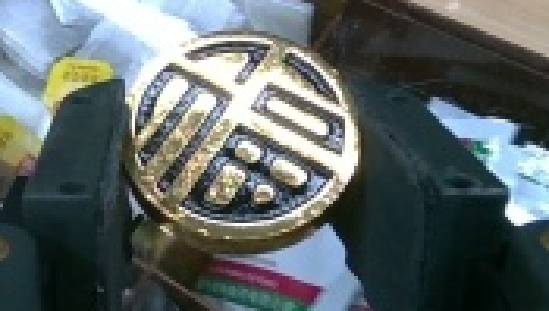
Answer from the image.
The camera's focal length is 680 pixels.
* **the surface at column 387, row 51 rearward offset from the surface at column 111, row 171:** 18.1 centimeters
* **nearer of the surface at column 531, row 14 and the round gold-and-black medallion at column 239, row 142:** the round gold-and-black medallion at column 239, row 142
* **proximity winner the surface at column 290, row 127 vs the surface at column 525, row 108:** the surface at column 290, row 127
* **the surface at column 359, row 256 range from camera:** 9.5 centimeters
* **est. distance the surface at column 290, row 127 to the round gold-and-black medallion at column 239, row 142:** 0.7 centimeters
